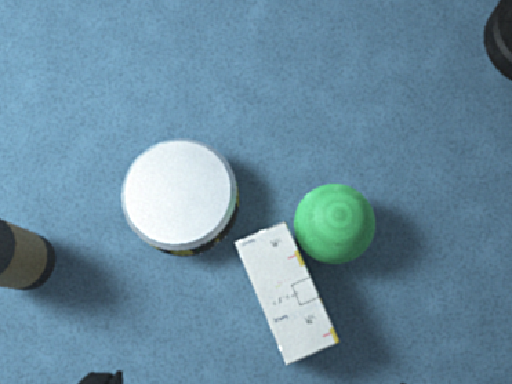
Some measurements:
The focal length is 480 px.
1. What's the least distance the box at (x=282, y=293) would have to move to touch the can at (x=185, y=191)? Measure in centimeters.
1.6
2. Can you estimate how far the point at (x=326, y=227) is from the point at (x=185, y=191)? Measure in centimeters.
10.5
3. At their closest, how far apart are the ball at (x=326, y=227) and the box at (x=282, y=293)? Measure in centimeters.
0.5
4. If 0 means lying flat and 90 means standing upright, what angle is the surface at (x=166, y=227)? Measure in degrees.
0
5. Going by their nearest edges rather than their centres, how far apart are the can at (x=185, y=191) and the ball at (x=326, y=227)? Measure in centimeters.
4.4
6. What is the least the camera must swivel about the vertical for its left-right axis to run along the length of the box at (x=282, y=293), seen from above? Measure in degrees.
67
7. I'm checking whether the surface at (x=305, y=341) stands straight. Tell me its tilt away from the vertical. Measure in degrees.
90
